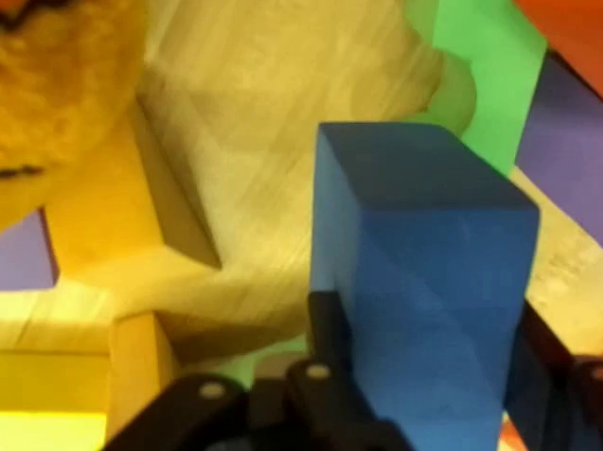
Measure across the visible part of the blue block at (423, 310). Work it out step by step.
Actual size ≈ 4.6 cm
Endpoints: (311, 306), (520, 315)
Apparent size = sqrt((520 - 311)^2 + (315 - 306)^2) = 209 px
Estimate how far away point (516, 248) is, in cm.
13.5
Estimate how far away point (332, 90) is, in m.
0.250
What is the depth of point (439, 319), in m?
0.139
